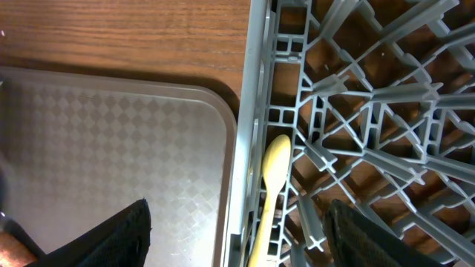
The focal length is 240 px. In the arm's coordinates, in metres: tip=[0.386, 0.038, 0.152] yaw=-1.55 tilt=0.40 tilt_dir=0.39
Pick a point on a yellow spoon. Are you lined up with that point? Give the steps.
Yellow spoon: at (276, 162)
Where the gripper would land: (249, 181)
Offset right in the image: about 0.017 m
Offset up in the image: about 0.002 m
Image right, in the arm's axes = (cos(yaw), sin(yaw)) = (cos(-1.55), sin(-1.55)) = (0.021, -1.000)
Image up, in the arm's axes = (-sin(yaw), cos(yaw)) = (1.000, 0.021)
Move = offset right * image right + offset up * image up = 0.017 * (0.021, -1.000) + 0.002 * (1.000, 0.021) = (0.002, -0.017) m
New position = tip + move = (0.386, 0.038) + (0.002, -0.017) = (0.388, 0.021) m
Length of the move = sqrt(0.002^2 + (-0.017)^2) = 0.017 m
Lined up (within 0.02 m)? 0.017 < 0.02, so yes
